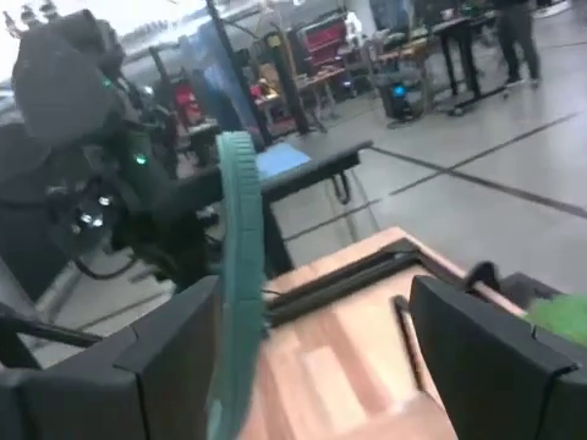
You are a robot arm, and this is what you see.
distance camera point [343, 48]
529.3 centimeters
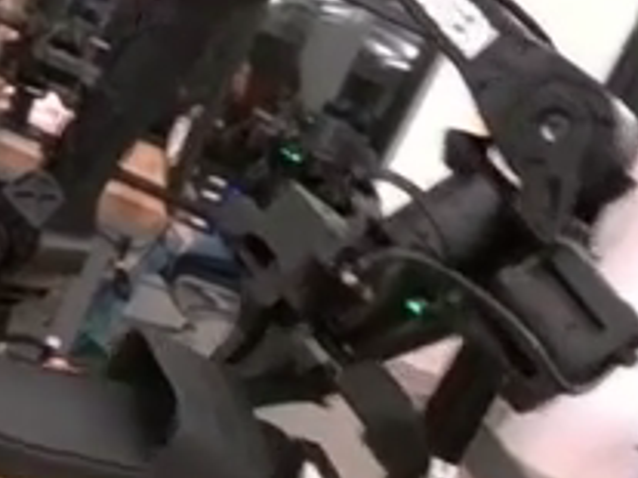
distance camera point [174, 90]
69.2 centimeters
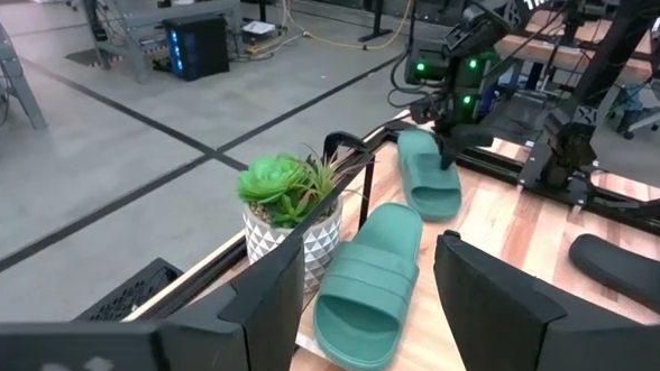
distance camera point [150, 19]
311.8 centimeters
